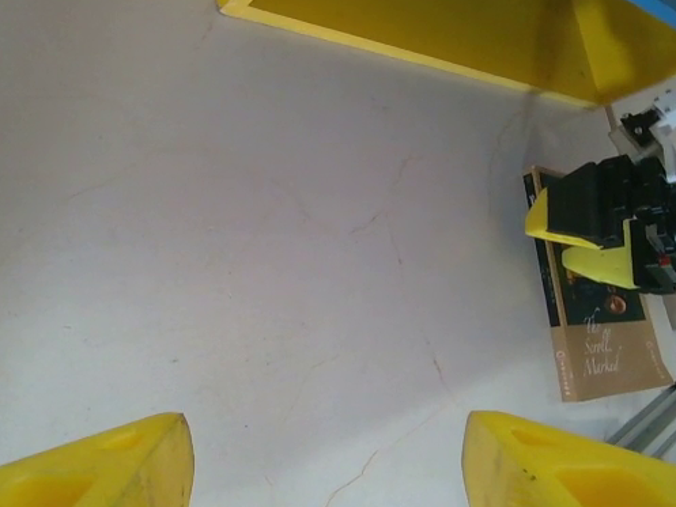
The depth of the brown book at (600, 329) minus the depth of the point at (268, 324) comes out to 8.4 inches.
Between the point at (556, 31) and the bare table at (157, 215), the object deeper in the scene is the point at (556, 31).
The point at (478, 466) sits 3.4 inches from the camera.
Looking through the camera, the point at (22, 345) is about 8.3 inches away.
Between the point at (582, 231) and the point at (113, 254), the nearer to the camera turns out to be the point at (113, 254).
